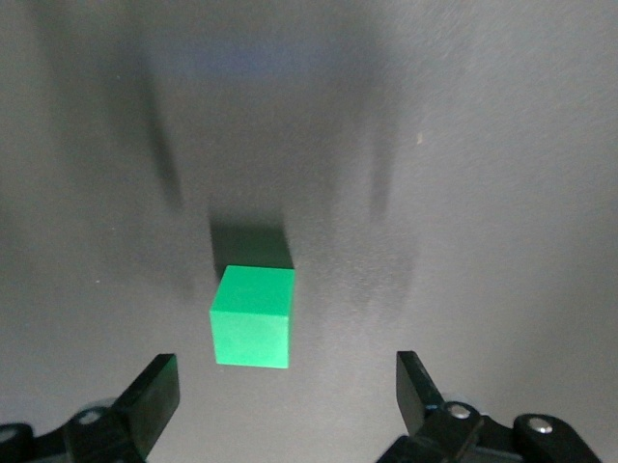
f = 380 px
(1) how far r the fingers from the green cube at (252, 316)
[millimetres]
Solution: 31
